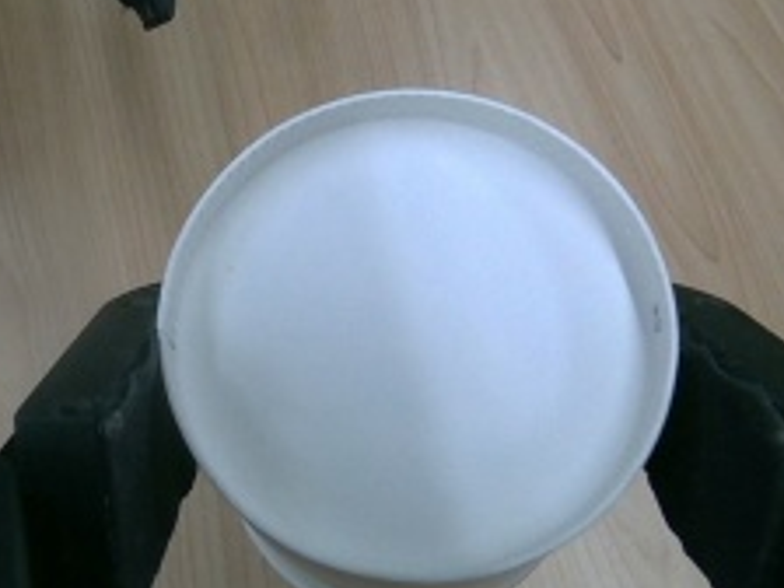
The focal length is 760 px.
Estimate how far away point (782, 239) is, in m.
0.30
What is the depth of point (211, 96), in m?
0.34
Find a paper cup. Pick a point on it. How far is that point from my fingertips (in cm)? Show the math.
Where the fingertips would meet: at (409, 338), depth ≈ 11.2 cm
Paper cup: at (418, 337), depth ≈ 8.3 cm
Ahead = object depth - fingertip depth = 8.3 - 11.2 = -2.9 cm
Right of the fingertips ≈ -0.1 cm
Down from the fingertips ≈ -0.2 cm
Total distance = √(ahead² + right² + down²) = √((-2.9)² + (-0.1)² + (-0.2)²) = 2.9 cm
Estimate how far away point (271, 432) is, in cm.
8.0
